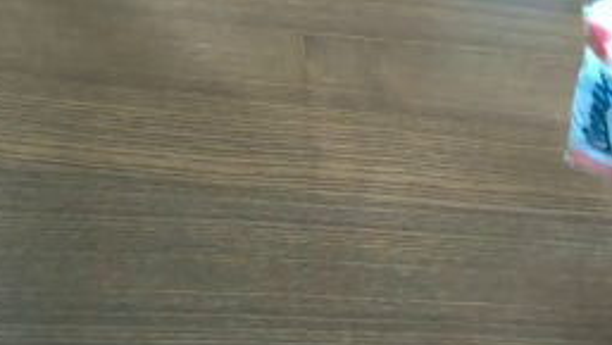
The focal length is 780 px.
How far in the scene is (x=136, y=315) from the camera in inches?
10.25

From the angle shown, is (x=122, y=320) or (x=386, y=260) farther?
(x=386, y=260)

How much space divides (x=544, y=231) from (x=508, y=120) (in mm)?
66

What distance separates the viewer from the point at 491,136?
1.199 feet

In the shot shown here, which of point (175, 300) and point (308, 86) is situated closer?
point (175, 300)

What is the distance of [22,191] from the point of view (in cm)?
28.0

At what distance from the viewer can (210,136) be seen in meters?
0.321

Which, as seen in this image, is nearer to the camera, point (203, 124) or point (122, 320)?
point (122, 320)

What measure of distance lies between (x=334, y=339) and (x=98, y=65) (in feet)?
0.510

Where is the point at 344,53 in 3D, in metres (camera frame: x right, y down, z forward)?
(0.018, -0.059, 0.380)

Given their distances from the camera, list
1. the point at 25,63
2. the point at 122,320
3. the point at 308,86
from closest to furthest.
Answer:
the point at 122,320 → the point at 25,63 → the point at 308,86

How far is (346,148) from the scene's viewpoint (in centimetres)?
33.6

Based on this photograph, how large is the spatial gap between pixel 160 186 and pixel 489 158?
0.491 ft

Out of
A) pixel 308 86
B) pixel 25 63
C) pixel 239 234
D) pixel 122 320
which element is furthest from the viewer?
pixel 308 86

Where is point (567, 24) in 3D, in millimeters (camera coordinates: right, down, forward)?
(149, -85, 446)

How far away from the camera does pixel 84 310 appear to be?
0.257 m

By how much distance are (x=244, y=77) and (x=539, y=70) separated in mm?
162

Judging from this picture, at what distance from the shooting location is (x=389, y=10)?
1.353 feet

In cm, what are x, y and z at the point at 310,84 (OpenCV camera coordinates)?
(0.2, -4.1, 35.9)

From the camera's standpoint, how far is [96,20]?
1.151 feet

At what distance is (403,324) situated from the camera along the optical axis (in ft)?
0.935

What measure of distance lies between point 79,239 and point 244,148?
0.080 m

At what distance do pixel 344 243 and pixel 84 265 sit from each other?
0.097 meters
